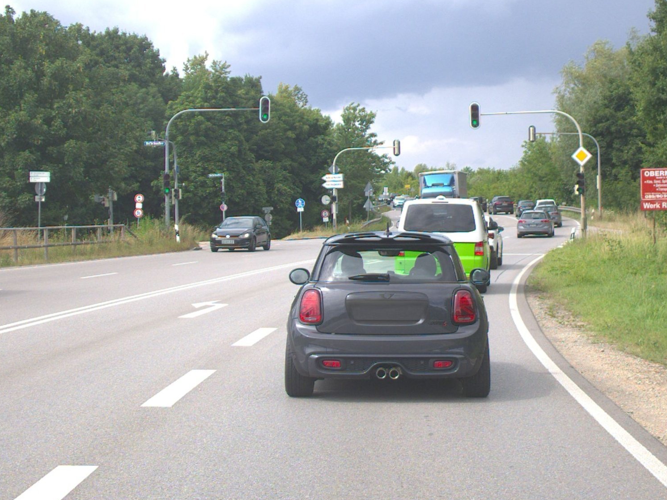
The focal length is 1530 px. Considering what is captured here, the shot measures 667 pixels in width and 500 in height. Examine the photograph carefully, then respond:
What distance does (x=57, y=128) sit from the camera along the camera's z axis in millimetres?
63318

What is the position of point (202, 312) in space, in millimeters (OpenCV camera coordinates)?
(-2145, 1011, 25098)

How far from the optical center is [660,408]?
499 inches

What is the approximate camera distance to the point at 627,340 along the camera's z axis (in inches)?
751

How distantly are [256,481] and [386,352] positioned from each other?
332 centimetres

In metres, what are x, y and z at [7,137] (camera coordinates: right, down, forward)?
(-13.60, -4.63, 63.97)

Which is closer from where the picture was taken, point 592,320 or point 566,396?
point 566,396

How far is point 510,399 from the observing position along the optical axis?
13155mm

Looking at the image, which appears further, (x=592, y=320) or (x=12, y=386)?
(x=592, y=320)

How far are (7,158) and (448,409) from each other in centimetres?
5330

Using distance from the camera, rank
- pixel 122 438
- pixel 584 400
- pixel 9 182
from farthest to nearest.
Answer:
pixel 9 182 → pixel 584 400 → pixel 122 438

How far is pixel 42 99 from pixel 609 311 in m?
42.6

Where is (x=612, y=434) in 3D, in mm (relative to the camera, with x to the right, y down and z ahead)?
(2000, 1316, 10977)

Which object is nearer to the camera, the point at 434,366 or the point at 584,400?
the point at 434,366

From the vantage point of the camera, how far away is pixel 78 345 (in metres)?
18.3

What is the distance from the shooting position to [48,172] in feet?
203

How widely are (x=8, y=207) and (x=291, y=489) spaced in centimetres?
5519

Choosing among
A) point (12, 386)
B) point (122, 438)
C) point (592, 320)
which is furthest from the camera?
point (592, 320)

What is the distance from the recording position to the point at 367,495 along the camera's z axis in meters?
8.61

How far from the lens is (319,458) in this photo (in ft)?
32.3

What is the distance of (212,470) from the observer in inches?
371

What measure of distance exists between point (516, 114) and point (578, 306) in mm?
35429

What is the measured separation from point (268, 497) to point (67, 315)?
1603cm
